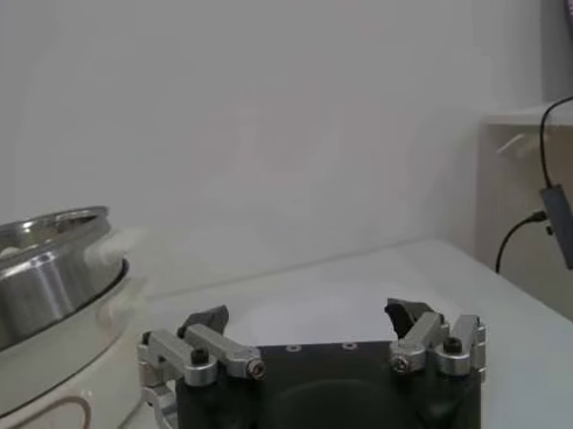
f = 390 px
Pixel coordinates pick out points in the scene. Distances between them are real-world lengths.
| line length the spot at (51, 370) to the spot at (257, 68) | 50.6cm |
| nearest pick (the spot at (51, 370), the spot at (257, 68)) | the spot at (51, 370) |
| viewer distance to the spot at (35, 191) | 65.7cm |
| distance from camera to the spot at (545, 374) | 37.0cm |
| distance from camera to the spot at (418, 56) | 66.7cm |
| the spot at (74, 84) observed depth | 61.4cm |
